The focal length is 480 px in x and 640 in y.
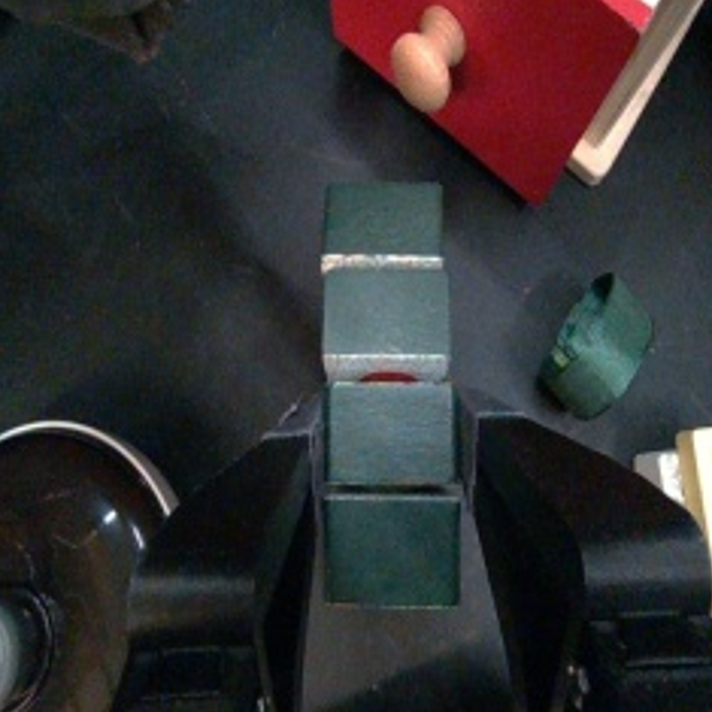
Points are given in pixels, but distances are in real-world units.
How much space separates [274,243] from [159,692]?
0.17m

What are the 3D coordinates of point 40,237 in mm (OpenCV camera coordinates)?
(-152, -43, 230)

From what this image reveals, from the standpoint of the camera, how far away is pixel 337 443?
0.415 feet

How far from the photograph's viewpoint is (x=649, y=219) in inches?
8.75

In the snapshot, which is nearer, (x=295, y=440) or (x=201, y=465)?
(x=295, y=440)

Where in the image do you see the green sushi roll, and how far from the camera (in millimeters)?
[389, 286], 132 millimeters

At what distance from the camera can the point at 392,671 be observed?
0.20 metres

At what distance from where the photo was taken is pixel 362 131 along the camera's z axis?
0.23 metres

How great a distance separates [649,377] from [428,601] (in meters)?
0.15

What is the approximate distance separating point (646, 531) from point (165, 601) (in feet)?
0.24

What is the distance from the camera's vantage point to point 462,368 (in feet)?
0.71

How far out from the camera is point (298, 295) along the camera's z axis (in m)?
0.22

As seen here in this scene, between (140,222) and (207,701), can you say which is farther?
(140,222)

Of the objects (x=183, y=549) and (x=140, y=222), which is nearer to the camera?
(x=183, y=549)

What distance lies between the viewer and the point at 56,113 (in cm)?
24.1

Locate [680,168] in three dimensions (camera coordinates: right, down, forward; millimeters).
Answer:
(158, -69, 226)

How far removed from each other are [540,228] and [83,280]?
0.715 feet

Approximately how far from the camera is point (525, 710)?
0.328 feet
